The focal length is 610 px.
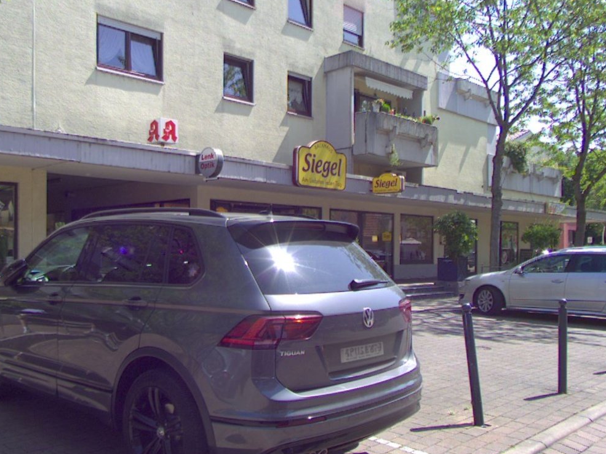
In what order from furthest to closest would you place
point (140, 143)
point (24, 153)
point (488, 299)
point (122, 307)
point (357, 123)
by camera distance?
point (357, 123)
point (488, 299)
point (140, 143)
point (24, 153)
point (122, 307)

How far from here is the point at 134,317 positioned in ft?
11.8

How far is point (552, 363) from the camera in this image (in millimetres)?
8106

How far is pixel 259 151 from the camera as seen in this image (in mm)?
17776

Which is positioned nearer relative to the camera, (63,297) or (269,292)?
(269,292)

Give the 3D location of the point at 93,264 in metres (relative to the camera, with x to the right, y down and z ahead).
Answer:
(-1.47, 0.25, 4.11)

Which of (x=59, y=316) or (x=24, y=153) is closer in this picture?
(x=59, y=316)

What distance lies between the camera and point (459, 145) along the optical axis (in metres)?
26.7

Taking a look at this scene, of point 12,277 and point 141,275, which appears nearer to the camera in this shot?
point 141,275

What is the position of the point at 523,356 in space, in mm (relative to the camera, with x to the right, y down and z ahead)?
(2817, 1624, 8472)

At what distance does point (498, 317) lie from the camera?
13193 millimetres

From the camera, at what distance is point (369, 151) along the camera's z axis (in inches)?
757

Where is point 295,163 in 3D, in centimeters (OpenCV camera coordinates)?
(-23, -153, 1567)

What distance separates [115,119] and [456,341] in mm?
9048

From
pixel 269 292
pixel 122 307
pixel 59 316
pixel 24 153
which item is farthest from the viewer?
pixel 24 153

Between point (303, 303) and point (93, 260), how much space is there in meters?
1.71

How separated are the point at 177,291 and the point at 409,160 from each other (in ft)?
61.6

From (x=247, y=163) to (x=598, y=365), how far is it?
28.5 feet

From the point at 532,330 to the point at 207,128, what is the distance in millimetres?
9254

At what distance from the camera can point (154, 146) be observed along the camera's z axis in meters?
14.9

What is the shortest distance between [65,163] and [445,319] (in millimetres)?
8165

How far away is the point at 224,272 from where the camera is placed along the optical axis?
3353mm

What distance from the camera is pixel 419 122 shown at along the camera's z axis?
21.0 meters
